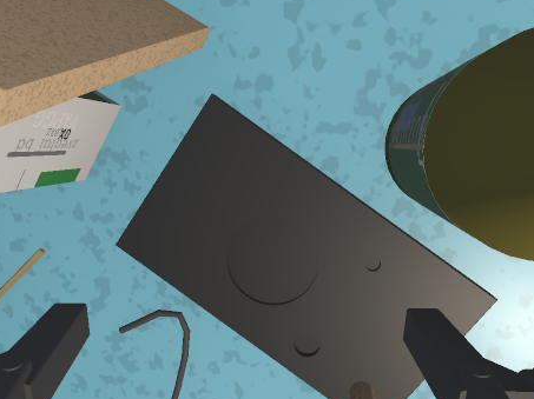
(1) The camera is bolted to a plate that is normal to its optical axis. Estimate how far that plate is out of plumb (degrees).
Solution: 81 deg
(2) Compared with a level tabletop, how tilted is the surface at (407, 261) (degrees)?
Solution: 0 deg
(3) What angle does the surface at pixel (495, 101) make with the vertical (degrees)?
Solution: 27 deg
